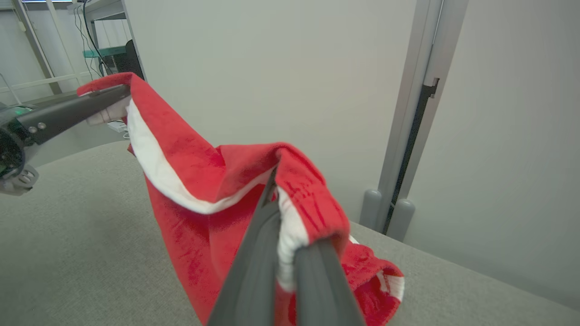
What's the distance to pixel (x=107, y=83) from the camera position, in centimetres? The camera is 19.2 cm from pixel (x=107, y=83).
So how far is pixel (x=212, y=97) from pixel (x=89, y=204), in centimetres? The distance is about 43.2 cm.
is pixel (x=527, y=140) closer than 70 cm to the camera yes
